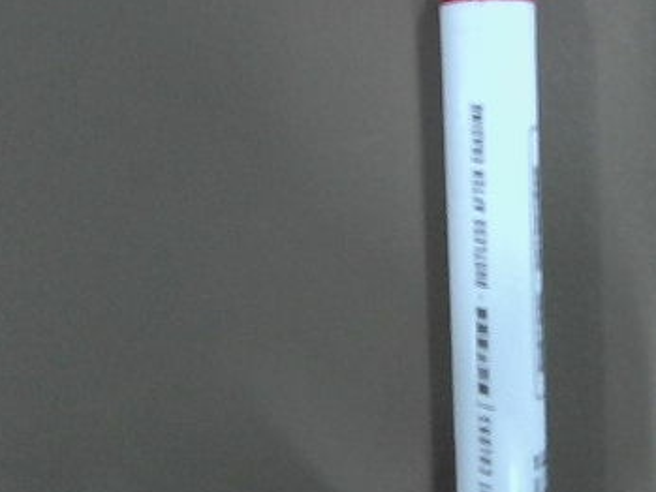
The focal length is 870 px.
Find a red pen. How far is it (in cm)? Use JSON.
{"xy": [491, 260], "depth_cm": 14.2}
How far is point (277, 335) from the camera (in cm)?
15.5
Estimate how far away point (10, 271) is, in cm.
15.4
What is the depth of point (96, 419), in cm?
15.5
